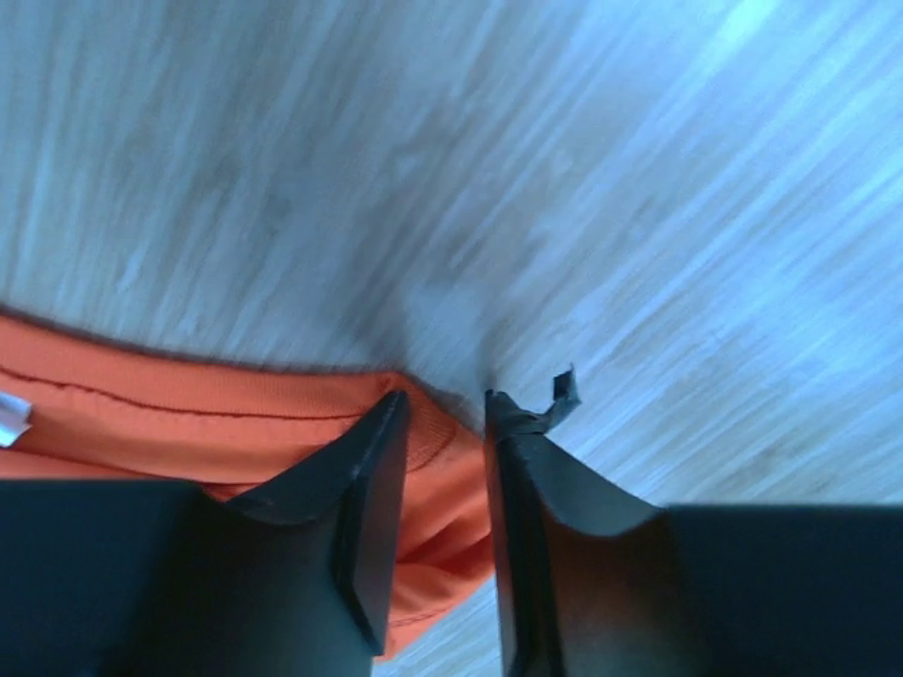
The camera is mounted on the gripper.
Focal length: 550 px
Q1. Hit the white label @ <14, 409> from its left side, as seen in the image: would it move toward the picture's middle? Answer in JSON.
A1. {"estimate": "yes"}

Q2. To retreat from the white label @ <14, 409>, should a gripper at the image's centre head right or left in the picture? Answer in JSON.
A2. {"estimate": "right"}

